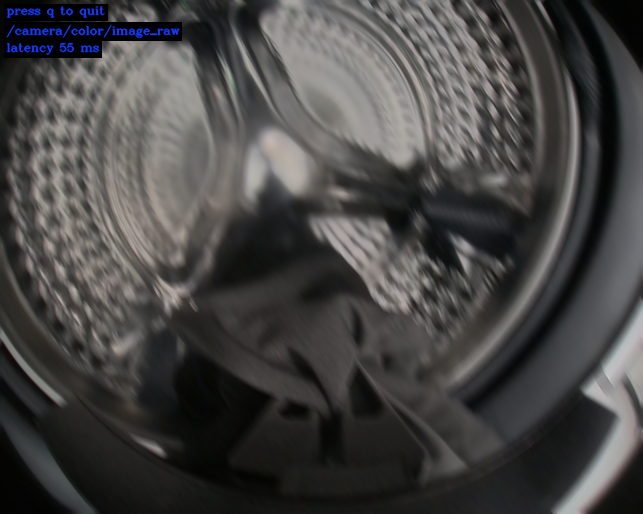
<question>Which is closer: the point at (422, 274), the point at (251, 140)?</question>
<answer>The point at (251, 140)</answer>
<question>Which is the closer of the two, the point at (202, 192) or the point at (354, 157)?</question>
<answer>The point at (202, 192)</answer>
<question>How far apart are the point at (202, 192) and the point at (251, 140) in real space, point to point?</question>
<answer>8.1cm</answer>
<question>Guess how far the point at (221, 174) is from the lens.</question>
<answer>17.3cm</answer>
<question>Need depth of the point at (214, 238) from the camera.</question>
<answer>20.6cm</answer>
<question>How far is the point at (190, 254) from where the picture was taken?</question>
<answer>21.5cm</answer>
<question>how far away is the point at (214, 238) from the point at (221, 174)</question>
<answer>7.7cm</answer>
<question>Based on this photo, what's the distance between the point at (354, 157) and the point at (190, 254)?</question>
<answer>25.1cm</answer>
